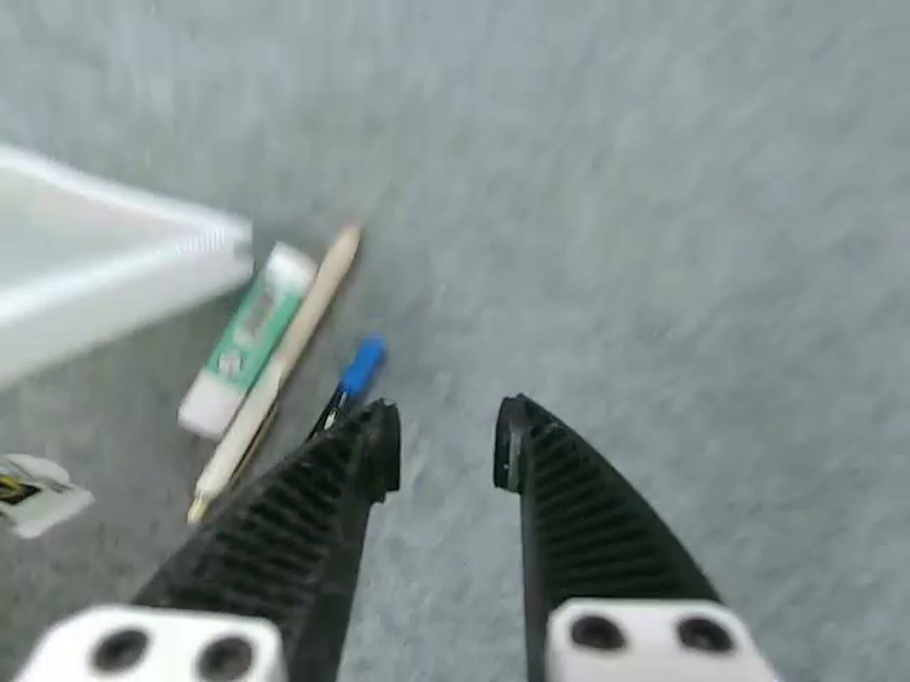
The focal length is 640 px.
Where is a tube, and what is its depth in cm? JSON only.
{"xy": [245, 343], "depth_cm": 26.5}
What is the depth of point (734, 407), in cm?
30.4
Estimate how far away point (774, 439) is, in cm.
30.6
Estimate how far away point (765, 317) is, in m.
0.306
